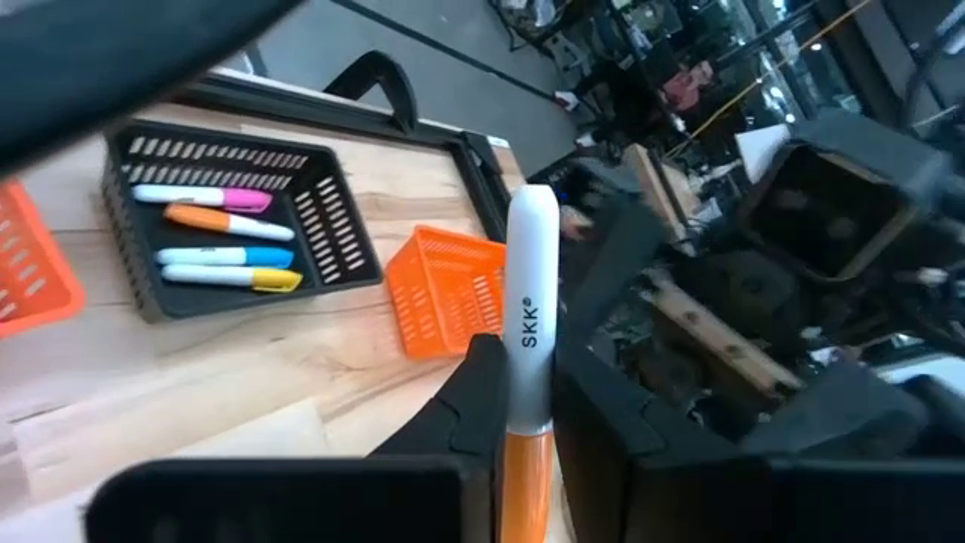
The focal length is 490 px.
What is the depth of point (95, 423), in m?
0.24
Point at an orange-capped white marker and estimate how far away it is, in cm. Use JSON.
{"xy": [528, 303], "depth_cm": 9.8}
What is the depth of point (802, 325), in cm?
17.8
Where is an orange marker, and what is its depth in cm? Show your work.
Pixel: (208, 219)
Edges: (165, 210), (293, 236)
Apparent size = √((293 − 165)² + (236 − 210)²) = 131 px
Real size ≈ 8.4 cm
Depth = focal length × real size / apparent size = 490 × 8.4 / 131 = 31.4 cm
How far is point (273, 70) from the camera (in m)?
1.71
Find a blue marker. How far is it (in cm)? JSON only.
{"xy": [266, 257], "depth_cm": 33.5}
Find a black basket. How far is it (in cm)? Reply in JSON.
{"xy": [159, 153], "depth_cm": 28.1}
